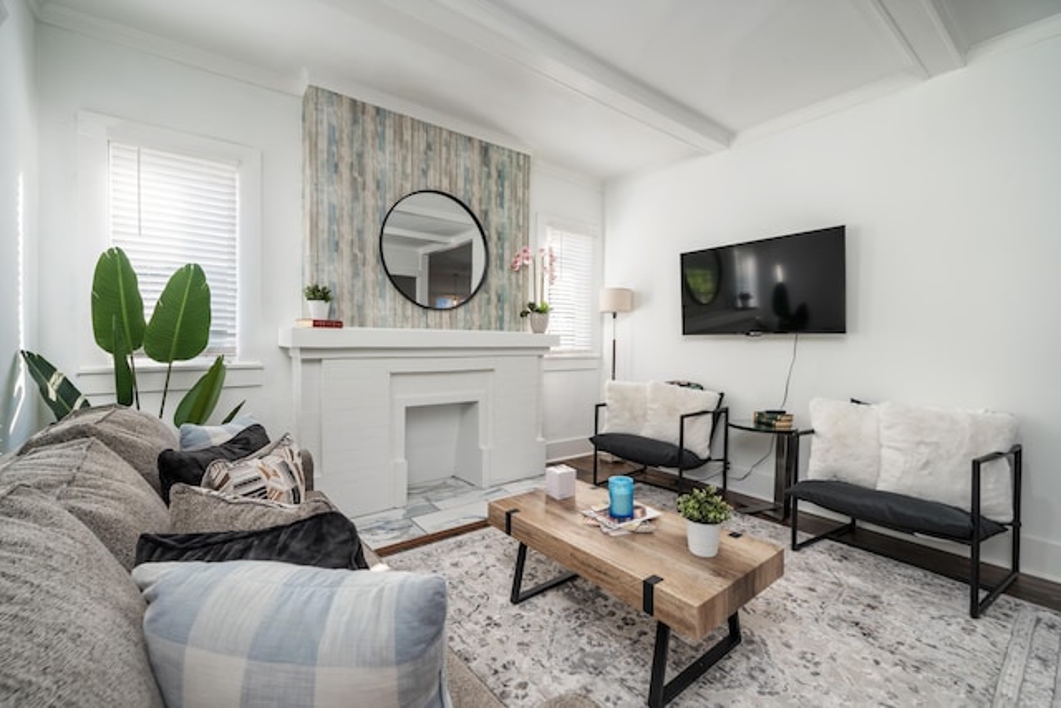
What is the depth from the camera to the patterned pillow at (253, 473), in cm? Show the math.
Edges: (200, 486), (299, 449)
True size across the line of sight ≈ 34.7 cm
Size in pixels = √((299 - 200)² + (486 - 449)²) = 106 px
Focal length ≈ 490 px
Depth = focal length × true size / size in pixels = 490 × 34.7 / 106 = 160.4 cm
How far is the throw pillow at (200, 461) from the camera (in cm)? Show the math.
Edges: (160, 491), (265, 429)
True size across the line of sight ≈ 37.7 cm
Size in pixels = √((265 - 160)² + (491 - 429)²) = 122 px
Depth = focal length × true size / size in pixels = 490 × 37.7 / 122 = 151.4 cm
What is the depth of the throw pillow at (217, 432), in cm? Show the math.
Edges: (178, 434), (256, 422)
True size across the line of sight ≈ 31.7 cm
Size in pixels = √((256 - 178)² + (434 - 422)²) = 79 px
Depth = focal length × true size / size in pixels = 490 × 31.7 / 79 = 196.6 cm
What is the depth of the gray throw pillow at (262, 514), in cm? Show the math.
Edges: (168, 508), (338, 509)
True size across the line of sight ≈ 39.2 cm
Size in pixels = √((338 - 168)² + (509 - 508)²) = 170 px
Depth = focal length × true size / size in pixels = 490 × 39.2 / 170 = 113.0 cm
